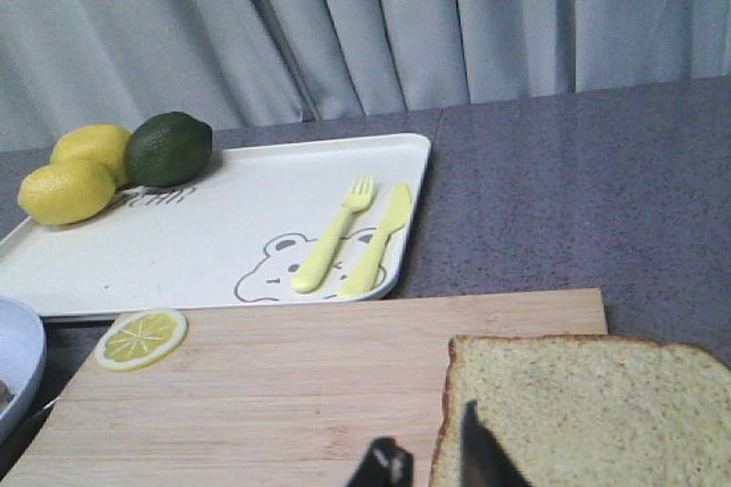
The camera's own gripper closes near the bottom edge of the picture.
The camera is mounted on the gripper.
- Still short of the wooden cutting board at column 173, row 477 after the jaws advance 40 cm straight ahead? Reply YES or NO.
- NO
- Does the bread at column 632, row 431 appear on the right-hand side relative to the gripper? Reply YES or NO.
- YES
- Along the gripper's axis, how far is the bread at column 632, row 431 ahead of the jaws (cm)? Roughly is fine.
- 16 cm
